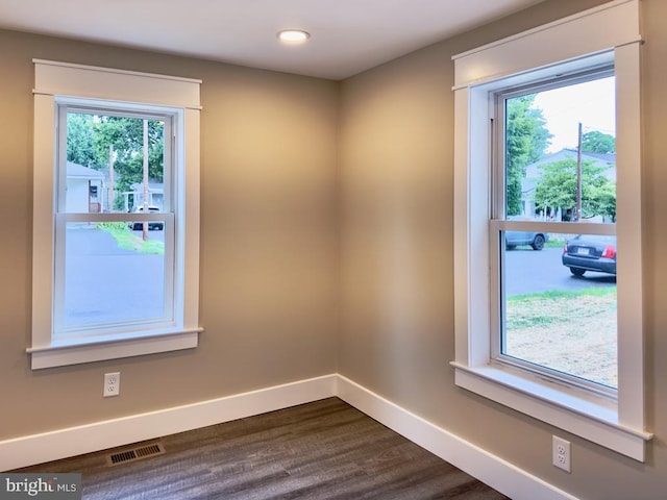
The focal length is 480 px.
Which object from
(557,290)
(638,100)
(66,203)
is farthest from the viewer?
(66,203)

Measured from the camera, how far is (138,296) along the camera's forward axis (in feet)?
9.64

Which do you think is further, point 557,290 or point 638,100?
point 557,290

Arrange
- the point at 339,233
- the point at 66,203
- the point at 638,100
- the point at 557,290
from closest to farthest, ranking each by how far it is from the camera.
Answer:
the point at 638,100 → the point at 557,290 → the point at 66,203 → the point at 339,233

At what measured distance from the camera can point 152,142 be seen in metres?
2.94

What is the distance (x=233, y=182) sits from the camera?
10.0ft

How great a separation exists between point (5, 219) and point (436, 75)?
236cm

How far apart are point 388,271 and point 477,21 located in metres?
1.46

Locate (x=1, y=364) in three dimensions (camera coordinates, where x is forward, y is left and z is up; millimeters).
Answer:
(2471, 1696, -583)

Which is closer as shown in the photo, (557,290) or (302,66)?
(557,290)

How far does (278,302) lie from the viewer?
3.26 meters

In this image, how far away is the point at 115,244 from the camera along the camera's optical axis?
2.83 m

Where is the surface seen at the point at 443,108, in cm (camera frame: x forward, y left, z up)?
(258, -59, 75)

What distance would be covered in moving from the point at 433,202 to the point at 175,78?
1657 millimetres

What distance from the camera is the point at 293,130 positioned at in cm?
326

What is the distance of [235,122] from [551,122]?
1.83m

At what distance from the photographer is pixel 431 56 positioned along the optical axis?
2.64 m

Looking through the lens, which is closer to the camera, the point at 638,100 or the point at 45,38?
the point at 638,100

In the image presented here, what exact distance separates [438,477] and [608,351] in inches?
40.8

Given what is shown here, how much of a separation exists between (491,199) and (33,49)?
8.12 ft

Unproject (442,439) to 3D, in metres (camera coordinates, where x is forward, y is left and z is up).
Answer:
(2.63, -0.59, -1.03)

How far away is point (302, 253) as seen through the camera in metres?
3.34

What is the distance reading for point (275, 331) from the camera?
326 centimetres
